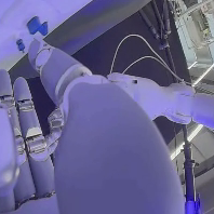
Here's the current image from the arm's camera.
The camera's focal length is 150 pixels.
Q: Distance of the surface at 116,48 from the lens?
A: 71.1 centimetres
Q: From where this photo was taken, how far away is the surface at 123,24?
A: 70.0 centimetres
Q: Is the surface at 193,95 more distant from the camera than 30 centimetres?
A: yes
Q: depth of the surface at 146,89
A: 41.4 centimetres
